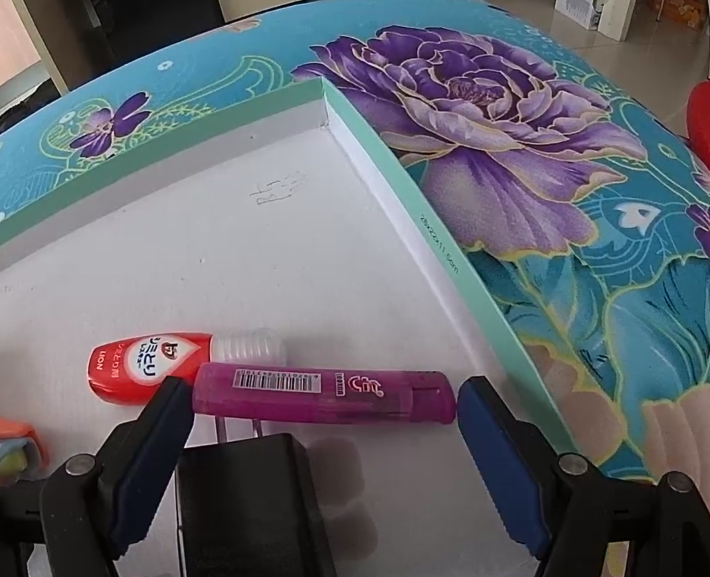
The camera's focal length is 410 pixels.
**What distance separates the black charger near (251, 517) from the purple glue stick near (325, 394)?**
approximately 0.042 m

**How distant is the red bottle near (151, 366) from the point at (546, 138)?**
approximately 0.218 m

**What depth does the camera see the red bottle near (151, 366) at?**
approximately 0.128 m

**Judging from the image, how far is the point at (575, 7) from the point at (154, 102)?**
approximately 1.642 m

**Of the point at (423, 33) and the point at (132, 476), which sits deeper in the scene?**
the point at (423, 33)

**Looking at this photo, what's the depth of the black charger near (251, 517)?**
approximately 0.097 m

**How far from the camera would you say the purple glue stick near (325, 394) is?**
approximately 0.117 m

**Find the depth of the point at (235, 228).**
approximately 0.183 m

